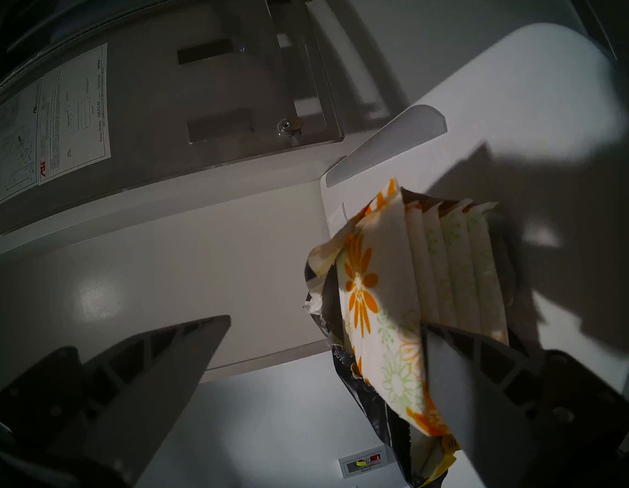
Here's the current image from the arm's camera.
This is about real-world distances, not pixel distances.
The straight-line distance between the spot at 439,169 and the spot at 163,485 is 387 cm.
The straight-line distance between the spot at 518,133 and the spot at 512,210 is 4 cm.
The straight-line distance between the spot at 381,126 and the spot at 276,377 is 241 cm.
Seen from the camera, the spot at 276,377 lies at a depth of 234 cm.
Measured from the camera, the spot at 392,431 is 12 cm away.
